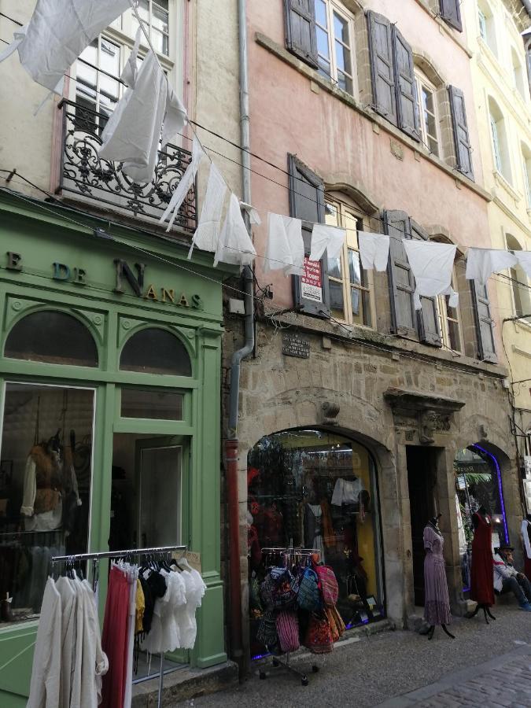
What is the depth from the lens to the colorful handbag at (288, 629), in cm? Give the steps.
Opposite edges: (285, 610), (289, 652)
Physical size across the view ≈ 38.6 cm
Size in pixels = √((289 - 285)² + (652 - 610)²) = 42 px
Focal length ≈ 590 px
Distance from the camera = focal length · physical size / size in pixels = 590 · 38.6 / 42 = 542.2 cm
